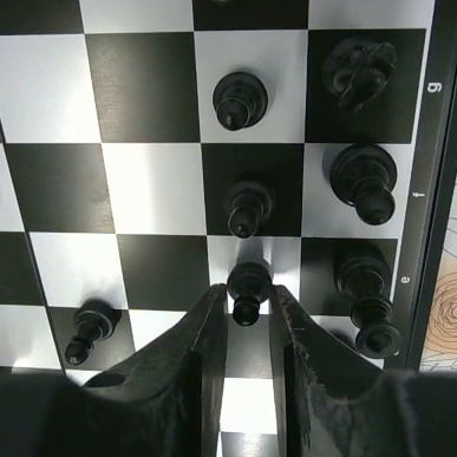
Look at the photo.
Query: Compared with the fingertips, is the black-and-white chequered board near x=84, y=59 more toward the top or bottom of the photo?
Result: top
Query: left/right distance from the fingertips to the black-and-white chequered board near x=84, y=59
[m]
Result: left by 0.05
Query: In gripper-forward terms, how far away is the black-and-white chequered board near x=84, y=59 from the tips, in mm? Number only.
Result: 45
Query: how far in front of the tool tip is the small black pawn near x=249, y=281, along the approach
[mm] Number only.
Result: 6
